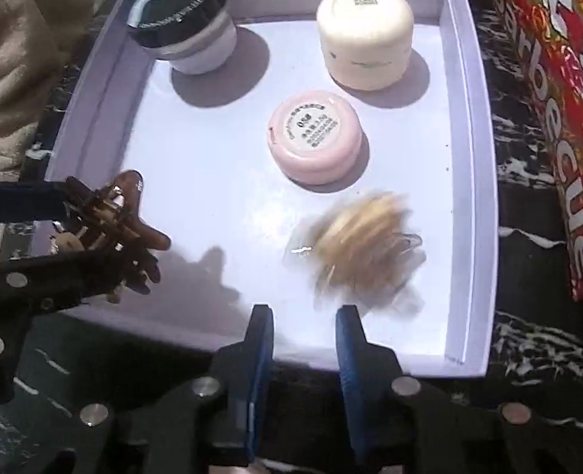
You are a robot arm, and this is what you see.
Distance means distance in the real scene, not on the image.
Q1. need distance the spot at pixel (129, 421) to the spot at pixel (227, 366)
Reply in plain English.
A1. The spot at pixel (129, 421) and the spot at pixel (227, 366) are 3.0 cm apart.

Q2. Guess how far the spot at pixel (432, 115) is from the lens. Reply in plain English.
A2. The depth of the spot at pixel (432, 115) is 19.5 cm.

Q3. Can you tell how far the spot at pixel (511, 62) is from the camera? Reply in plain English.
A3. The range from the camera to the spot at pixel (511, 62) is 19.6 cm.

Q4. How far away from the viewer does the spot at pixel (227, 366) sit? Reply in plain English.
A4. Seen from the camera, the spot at pixel (227, 366) lies at a depth of 9.2 cm.

